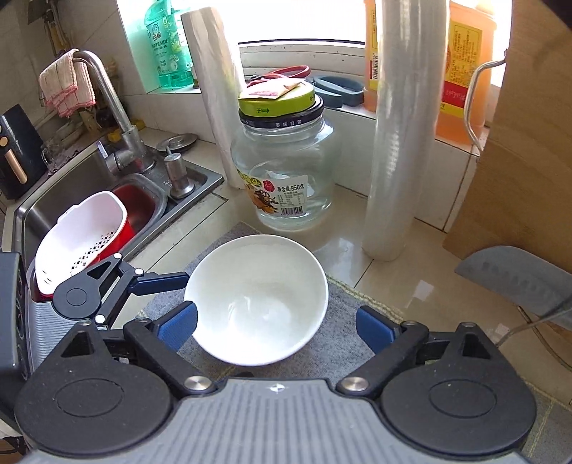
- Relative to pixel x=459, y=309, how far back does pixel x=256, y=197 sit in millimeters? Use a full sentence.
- From the camera, pixel x=256, y=197 is more distant than pixel x=459, y=309 by 71 millimetres.
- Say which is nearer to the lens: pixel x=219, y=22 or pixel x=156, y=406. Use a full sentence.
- Of the two, pixel x=219, y=22 and pixel x=156, y=406, the one nearest the camera is pixel x=156, y=406.
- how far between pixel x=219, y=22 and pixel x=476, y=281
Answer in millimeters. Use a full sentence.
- From pixel x=219, y=22 to pixel x=476, y=281 it is 348 millimetres.
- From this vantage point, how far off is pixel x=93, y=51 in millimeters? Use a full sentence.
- From the lens, pixel x=93, y=51 is about 513 millimetres away.
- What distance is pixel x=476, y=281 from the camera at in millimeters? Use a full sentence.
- The estimated depth of pixel x=476, y=281 from the camera is 174 millimetres.
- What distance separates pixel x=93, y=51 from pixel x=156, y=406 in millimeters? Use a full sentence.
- A string stretched from pixel x=93, y=51 to pixel x=156, y=406 would measure 965 millimetres.
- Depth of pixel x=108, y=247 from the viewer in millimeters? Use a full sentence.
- The distance from the camera to pixel x=108, y=247 is 317 millimetres.
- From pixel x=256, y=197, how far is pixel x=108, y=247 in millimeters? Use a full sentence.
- The straight-line distance between pixel x=256, y=197 and pixel x=108, y=247 is 223 millimetres.
